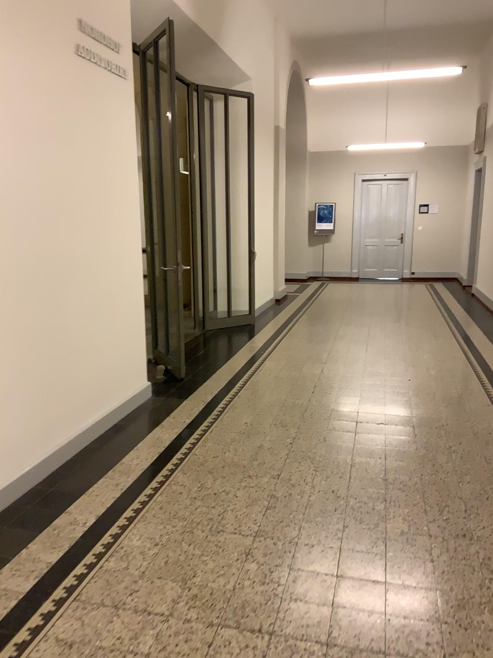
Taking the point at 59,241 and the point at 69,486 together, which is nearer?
the point at 69,486

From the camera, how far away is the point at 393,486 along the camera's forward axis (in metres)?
3.06

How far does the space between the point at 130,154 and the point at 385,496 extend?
3052 mm

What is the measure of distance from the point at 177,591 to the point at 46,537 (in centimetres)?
76

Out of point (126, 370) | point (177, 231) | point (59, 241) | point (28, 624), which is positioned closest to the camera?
point (28, 624)

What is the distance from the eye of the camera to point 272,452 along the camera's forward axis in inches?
138

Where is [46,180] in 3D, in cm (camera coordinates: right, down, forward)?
(-114, -81, 314)

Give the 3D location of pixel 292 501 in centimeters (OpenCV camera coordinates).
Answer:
(25, 95, 290)

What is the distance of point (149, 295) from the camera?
180 inches

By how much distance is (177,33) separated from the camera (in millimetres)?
4605

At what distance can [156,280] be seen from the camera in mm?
4598

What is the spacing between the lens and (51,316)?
324cm

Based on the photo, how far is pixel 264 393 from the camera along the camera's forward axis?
4605 mm

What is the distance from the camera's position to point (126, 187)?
13.7 feet

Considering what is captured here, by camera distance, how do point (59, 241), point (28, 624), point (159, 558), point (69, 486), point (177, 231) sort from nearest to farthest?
point (28, 624) → point (159, 558) → point (69, 486) → point (59, 241) → point (177, 231)

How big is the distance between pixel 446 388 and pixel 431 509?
205 cm

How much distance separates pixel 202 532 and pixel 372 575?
2.64 ft

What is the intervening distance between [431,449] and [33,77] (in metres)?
3.23

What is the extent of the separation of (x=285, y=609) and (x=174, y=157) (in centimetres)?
371

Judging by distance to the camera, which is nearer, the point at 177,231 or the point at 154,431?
the point at 154,431

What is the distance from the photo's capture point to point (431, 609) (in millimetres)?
2105

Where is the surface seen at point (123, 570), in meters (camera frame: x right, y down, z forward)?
(-0.52, 1.06, 2.33)

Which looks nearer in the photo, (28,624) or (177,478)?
(28,624)
